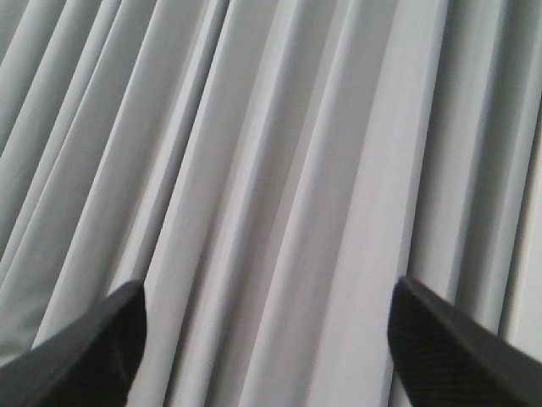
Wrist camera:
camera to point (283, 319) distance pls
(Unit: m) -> About 0.709 metres
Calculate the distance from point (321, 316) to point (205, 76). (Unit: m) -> About 0.515 metres
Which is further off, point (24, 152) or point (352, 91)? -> Point (24, 152)
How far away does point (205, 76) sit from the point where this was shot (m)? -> About 0.838 metres
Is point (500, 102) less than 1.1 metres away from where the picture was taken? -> Yes
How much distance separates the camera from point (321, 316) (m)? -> About 0.738 metres
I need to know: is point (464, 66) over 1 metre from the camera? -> No
